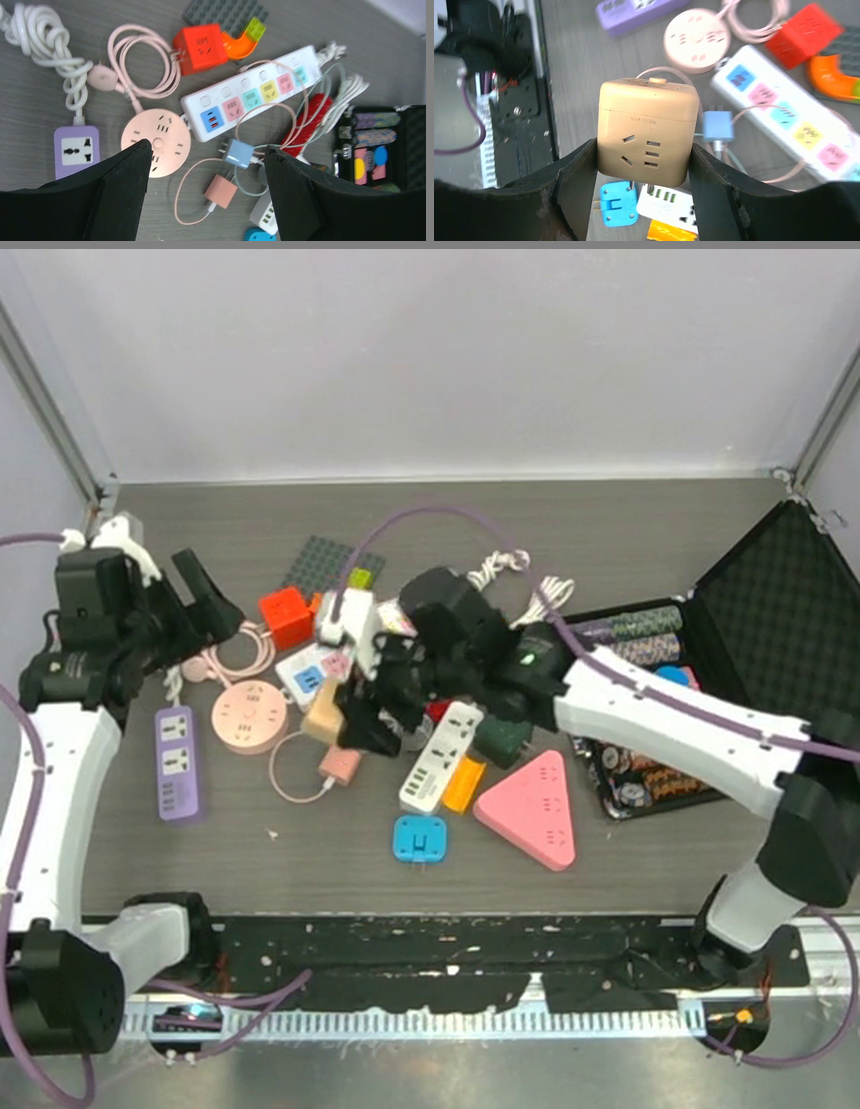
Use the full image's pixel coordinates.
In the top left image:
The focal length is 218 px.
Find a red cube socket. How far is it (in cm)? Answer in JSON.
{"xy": [201, 47], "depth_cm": 31.0}
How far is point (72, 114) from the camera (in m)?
0.29
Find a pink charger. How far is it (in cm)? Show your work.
Location: (221, 190)
Edges: (214, 202), (228, 179)
Span in the image = √((228 − 214)² + (202 − 179)²) = 27 px
True span ≈ 4.3 cm
Depth = focal length × true span / span in the image = 218 × 4.3 / 27 = 34.7 cm
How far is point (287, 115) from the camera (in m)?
0.46
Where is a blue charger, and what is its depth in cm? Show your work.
Location: (238, 153)
Edges: (225, 148), (251, 158)
Span in the image = √((251 − 225)² + (158 − 148)²) = 28 px
True span ≈ 4.8 cm
Depth = focal length × true span / span in the image = 218 × 4.8 / 28 = 37.4 cm
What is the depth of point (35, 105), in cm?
27.8
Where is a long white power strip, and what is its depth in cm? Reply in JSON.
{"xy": [251, 93], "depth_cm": 38.1}
